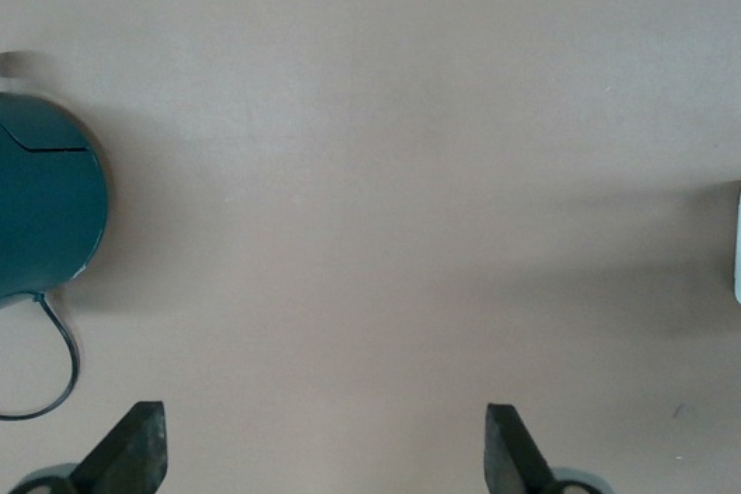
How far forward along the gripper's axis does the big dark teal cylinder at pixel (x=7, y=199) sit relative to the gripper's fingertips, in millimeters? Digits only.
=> 316
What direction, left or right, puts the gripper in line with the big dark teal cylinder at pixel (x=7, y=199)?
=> left
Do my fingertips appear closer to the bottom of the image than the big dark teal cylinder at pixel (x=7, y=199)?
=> yes
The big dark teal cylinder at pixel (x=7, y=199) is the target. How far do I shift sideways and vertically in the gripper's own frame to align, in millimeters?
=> 300 to the left; 64 up
